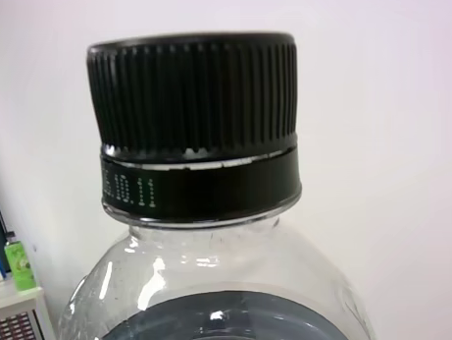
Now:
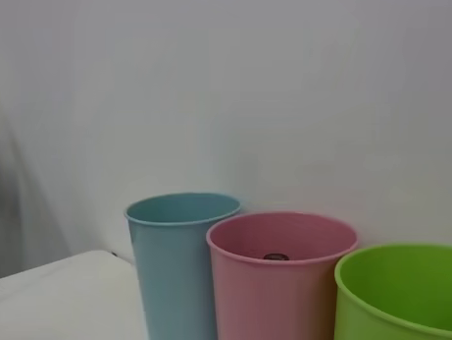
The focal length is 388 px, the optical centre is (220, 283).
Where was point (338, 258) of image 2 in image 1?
out of view
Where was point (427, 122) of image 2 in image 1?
out of view
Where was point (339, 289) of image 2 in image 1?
out of view
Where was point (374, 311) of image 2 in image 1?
out of view
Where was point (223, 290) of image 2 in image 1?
out of view
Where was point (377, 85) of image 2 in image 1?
out of view
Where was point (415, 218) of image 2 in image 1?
out of view
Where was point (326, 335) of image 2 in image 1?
out of view
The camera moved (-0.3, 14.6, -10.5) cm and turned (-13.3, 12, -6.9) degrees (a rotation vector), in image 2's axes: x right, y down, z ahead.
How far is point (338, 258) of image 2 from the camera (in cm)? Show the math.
Same point in image 1: out of view, so can't triangulate
Depth by eye ≈ 35.8 cm
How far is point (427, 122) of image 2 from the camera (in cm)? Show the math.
Same point in image 1: out of view, so can't triangulate
Depth by eye ≈ 36.5 cm
